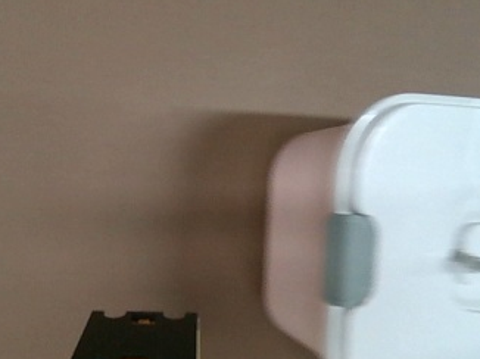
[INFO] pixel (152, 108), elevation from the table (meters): 0.000
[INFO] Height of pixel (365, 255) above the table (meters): 0.155
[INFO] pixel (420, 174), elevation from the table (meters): 0.154
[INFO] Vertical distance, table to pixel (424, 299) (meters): 0.153
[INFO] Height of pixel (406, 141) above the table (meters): 0.154
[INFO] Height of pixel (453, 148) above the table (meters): 0.154
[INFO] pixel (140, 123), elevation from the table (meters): 0.000
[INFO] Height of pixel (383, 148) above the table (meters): 0.154
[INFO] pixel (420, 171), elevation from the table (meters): 0.154
